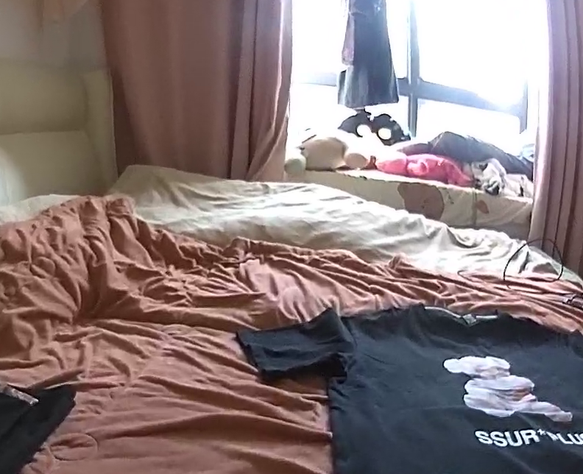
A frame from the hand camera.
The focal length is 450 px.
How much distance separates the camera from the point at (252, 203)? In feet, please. about 4.7 ft
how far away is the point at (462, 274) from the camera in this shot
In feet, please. about 3.8 ft
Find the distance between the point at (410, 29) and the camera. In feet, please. about 7.8 ft
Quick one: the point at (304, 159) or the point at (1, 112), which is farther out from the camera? the point at (304, 159)
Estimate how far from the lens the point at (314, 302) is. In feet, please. about 2.8 ft
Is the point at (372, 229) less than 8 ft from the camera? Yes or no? yes
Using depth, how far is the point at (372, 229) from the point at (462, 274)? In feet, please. about 1.0 ft
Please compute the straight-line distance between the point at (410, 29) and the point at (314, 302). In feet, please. about 7.0 ft
